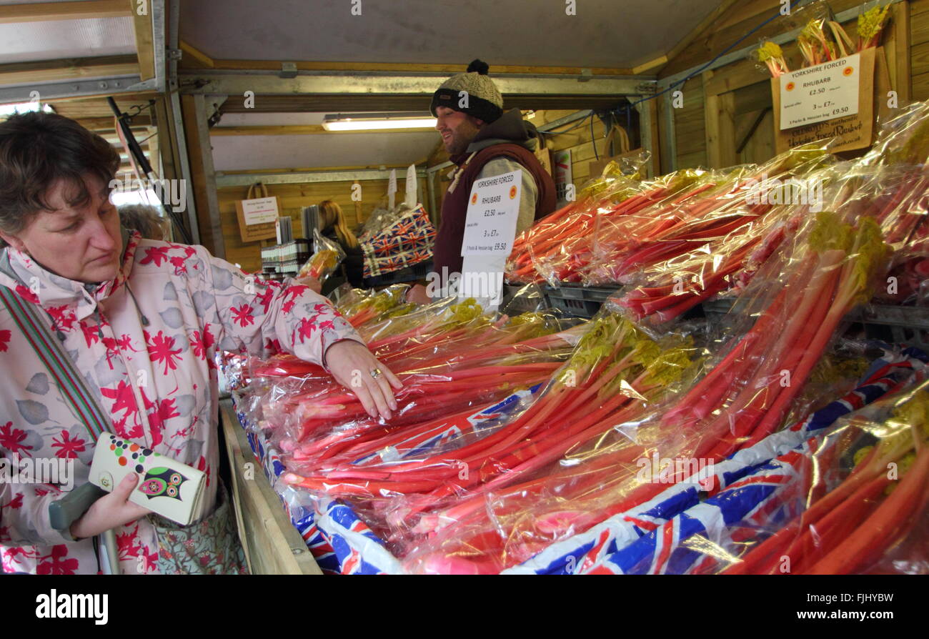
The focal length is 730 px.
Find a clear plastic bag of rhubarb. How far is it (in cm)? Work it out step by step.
Position in the image: (504, 436)
Edges: (353, 505), (693, 349)
Size in the image = √((693 − 353)² + (505 − 349)²) = 374 px
True size ≈ 54.9 cm
Depth = focal length × true size / size in the image = 730 × 54.9 / 374 = 107.2 cm
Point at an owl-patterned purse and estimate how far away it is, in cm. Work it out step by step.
Position in the image: (153, 479)
Edges: (95, 450), (200, 504)
Size in the image = √((200 − 95)² + (504 − 450)²) = 118 px
True size ≈ 17.2 cm
Depth = focal length × true size / size in the image = 730 × 17.2 / 118 = 106.4 cm
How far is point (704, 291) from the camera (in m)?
1.23
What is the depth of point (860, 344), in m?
1.09
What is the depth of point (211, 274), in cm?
132.7
